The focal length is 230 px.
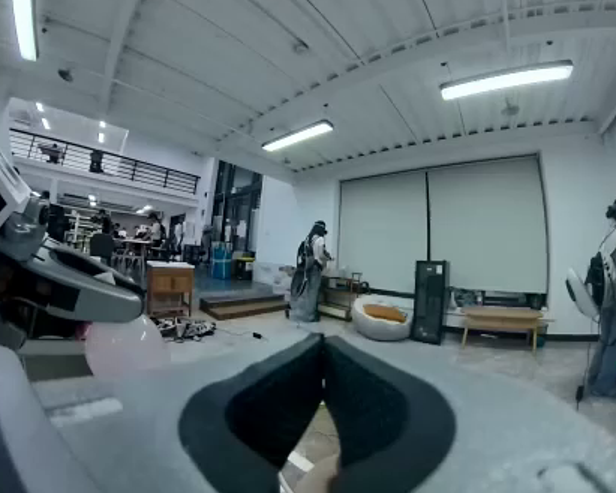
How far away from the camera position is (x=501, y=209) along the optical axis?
2691 mm

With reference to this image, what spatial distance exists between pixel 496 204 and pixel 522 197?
15.97 inches

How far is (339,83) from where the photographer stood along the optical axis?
1980mm

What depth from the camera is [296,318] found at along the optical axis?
3.811 metres

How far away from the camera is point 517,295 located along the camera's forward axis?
2571 millimetres

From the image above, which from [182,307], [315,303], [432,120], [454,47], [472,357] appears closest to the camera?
[454,47]

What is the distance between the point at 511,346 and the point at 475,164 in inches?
107.59

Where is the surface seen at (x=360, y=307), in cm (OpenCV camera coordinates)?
(76.2, 91.0, 324.5)

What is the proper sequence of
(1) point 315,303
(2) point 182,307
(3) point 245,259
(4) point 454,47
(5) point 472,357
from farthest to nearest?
(3) point 245,259 > (1) point 315,303 > (2) point 182,307 > (5) point 472,357 > (4) point 454,47

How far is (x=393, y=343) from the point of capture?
275.0 cm

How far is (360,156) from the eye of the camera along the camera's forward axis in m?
4.036

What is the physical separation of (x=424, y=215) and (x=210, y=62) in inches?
146.35

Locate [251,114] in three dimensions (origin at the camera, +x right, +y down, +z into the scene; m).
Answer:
(-0.831, -1.857, 2.864)

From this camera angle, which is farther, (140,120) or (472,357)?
(140,120)

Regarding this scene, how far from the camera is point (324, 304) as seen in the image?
415.1 centimetres

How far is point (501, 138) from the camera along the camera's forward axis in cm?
243.7

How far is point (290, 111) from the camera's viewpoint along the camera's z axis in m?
2.562

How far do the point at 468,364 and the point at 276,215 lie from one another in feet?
15.904

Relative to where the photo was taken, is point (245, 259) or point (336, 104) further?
point (245, 259)

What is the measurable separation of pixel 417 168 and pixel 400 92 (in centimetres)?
175.5

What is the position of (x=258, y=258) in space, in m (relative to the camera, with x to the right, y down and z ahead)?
(-1.308, 0.325, 5.961)

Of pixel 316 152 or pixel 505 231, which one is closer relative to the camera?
pixel 505 231

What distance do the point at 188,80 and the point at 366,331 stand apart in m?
3.883
